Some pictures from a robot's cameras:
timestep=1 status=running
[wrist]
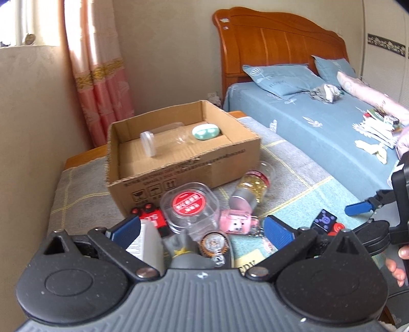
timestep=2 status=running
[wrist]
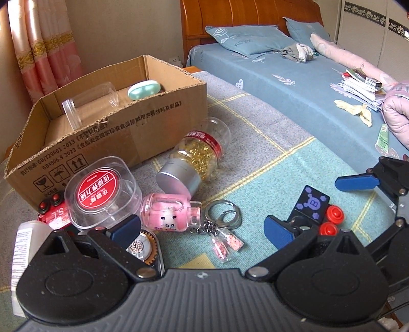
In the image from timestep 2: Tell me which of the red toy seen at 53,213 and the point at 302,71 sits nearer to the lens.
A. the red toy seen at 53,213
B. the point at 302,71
A.
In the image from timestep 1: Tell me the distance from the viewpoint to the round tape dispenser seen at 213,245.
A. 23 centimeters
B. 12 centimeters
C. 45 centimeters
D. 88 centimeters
A.
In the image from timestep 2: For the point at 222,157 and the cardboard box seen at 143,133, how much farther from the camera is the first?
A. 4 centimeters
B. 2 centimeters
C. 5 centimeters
A.
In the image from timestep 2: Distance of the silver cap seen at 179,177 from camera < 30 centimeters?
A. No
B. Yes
B.
